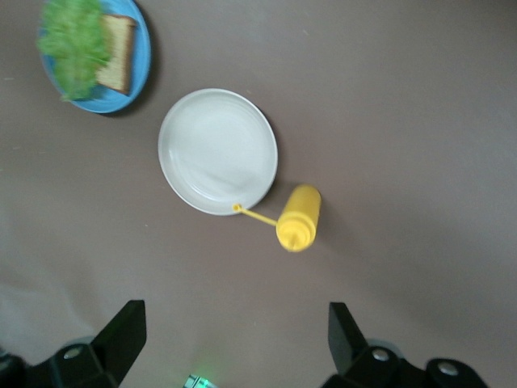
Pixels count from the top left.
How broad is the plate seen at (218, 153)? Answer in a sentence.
I'd say 200 millimetres.

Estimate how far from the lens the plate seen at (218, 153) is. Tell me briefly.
511 millimetres or so.

